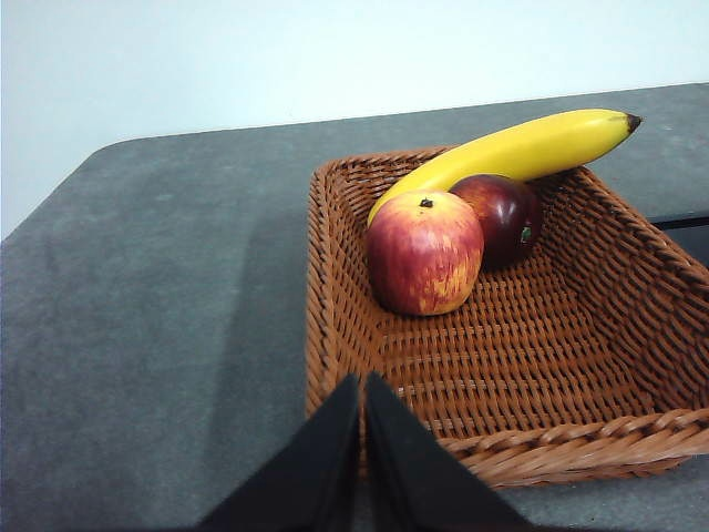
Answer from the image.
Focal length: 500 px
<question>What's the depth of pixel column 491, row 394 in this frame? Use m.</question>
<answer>about 0.26 meters</answer>
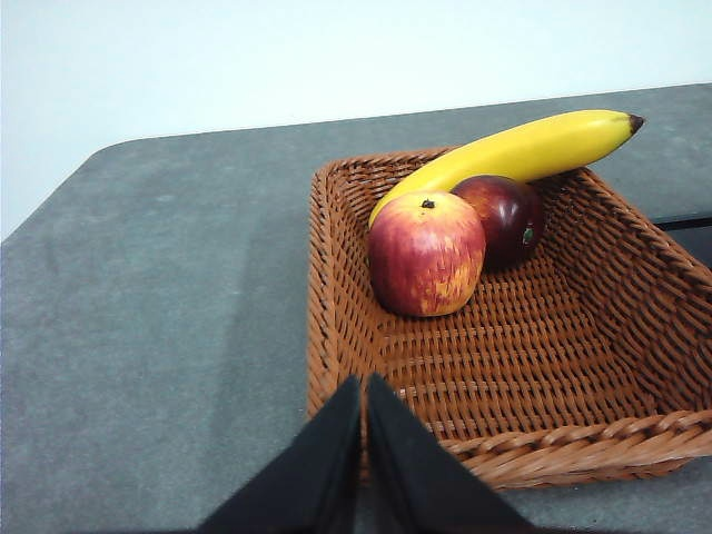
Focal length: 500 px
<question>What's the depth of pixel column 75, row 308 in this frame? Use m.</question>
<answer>about 0.36 meters</answer>
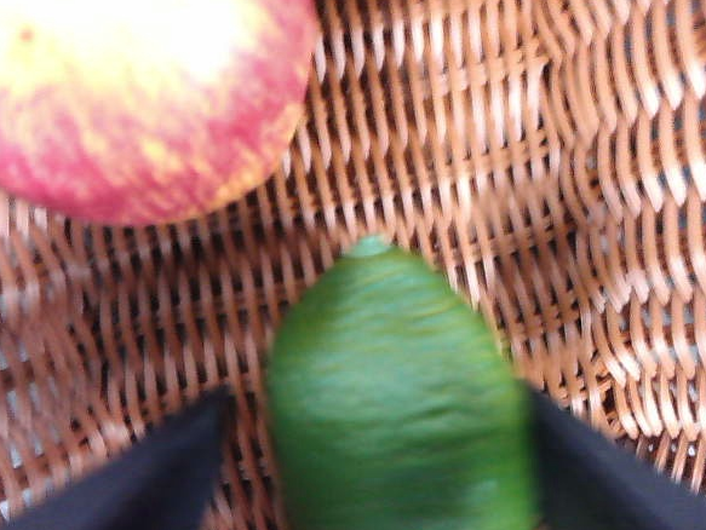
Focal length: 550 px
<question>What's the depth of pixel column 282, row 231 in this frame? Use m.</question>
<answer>about 0.15 meters</answer>
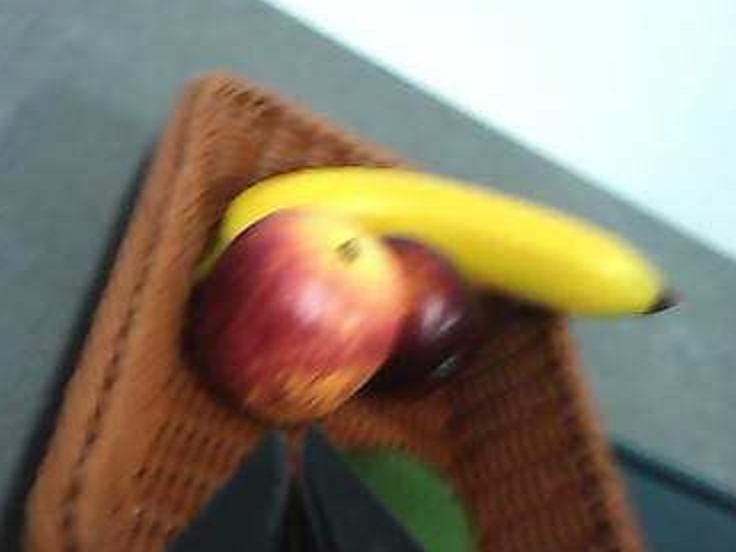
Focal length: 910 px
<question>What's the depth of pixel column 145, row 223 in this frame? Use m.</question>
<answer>about 0.29 meters</answer>
